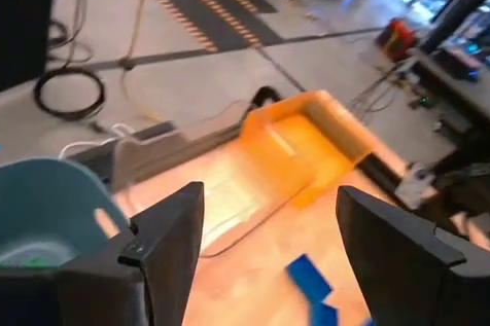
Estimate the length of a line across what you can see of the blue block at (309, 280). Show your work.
Real span ≈ 6.1 cm
Endpoints: (294, 261), (323, 298)
Span in pixels = √((323 − 294)² + (298 − 261)²) = 47 px
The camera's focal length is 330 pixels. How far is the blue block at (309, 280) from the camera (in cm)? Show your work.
Distance from the camera = focal length × real span ÷ span in pixels = 330 × 6.1 ÷ 47 = 42.8 cm
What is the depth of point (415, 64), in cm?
111.6
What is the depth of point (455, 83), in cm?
104.8
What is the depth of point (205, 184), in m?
0.522
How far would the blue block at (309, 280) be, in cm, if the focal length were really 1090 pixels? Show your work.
Distance from the camera = focal length × real span ÷ span in pixels = 1090 × 6.1 ÷ 47 = 141.5 cm
